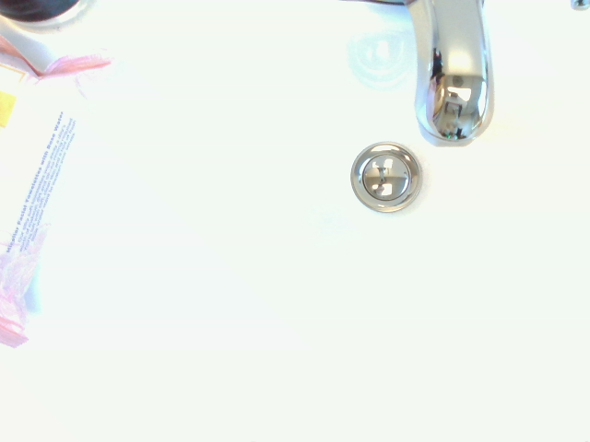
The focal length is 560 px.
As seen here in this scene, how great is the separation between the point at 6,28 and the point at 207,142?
197 mm

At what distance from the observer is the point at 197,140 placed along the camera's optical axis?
18.04 inches

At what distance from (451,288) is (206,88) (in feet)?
0.84

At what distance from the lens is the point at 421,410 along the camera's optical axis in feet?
1.43

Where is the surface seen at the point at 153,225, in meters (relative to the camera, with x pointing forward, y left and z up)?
(0.456, 0.116, -0.008)

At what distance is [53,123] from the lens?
46.3 cm

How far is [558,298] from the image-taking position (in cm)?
43.8

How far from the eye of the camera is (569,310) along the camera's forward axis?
43.7cm

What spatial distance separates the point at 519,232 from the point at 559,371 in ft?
0.36

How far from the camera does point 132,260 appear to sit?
455mm

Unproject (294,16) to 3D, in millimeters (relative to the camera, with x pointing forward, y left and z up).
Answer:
(462, 1, 164)

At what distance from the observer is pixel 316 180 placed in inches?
17.78

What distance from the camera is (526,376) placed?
1.424 ft

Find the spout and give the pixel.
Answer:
(453,75)

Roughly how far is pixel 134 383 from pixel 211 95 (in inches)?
9.48
